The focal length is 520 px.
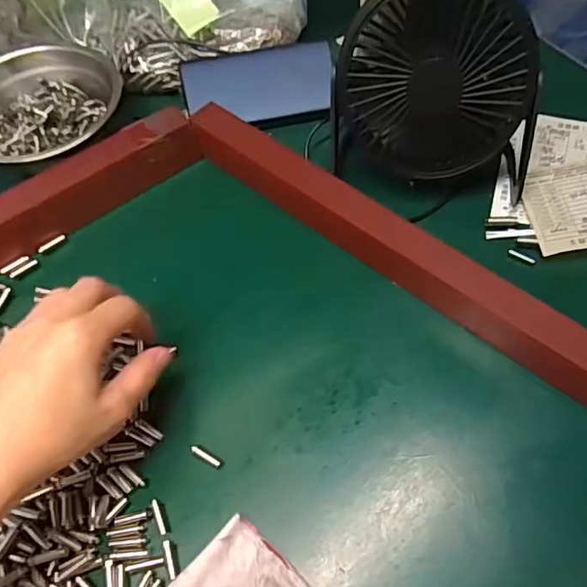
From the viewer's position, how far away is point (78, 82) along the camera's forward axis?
19.33 inches

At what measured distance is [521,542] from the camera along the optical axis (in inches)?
10.55

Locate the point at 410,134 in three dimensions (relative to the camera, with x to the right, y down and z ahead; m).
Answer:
(0.084, -0.111, 0.375)

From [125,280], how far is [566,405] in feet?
1.042

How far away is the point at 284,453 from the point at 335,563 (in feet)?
0.236

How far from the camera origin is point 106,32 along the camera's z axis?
0.503m

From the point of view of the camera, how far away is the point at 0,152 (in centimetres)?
44.1

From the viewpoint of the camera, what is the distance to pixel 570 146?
41.5 centimetres

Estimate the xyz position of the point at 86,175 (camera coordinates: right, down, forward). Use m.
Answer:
(-0.151, -0.084, 0.420)

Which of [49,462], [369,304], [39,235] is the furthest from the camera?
[39,235]

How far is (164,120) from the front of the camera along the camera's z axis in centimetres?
43.7

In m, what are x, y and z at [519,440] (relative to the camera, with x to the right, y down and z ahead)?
(0.141, 0.092, 0.300)

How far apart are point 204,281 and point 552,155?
29.3cm

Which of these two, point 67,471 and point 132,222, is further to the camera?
point 132,222

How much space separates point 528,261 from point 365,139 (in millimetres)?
147

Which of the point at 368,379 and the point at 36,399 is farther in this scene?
the point at 368,379

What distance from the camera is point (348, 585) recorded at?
0.876 feet

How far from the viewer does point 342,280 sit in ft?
1.231

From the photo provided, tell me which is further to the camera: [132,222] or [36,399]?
[132,222]

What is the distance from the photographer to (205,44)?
1.588ft

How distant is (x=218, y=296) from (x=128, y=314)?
0.318 feet

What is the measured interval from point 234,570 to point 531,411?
0.657 ft

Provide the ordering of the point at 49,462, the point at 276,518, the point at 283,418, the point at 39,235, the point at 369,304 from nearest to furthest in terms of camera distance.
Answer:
the point at 49,462, the point at 276,518, the point at 283,418, the point at 369,304, the point at 39,235
